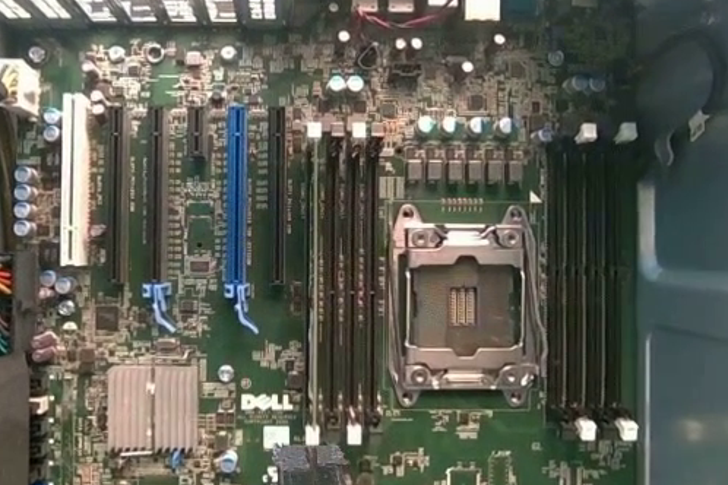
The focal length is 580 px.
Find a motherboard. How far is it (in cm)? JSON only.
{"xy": [344, 234], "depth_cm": 29.8}
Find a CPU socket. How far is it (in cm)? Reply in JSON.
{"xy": [456, 300], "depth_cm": 29.7}
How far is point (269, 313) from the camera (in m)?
0.298
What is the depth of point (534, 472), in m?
0.297
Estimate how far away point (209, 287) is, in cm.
29.9
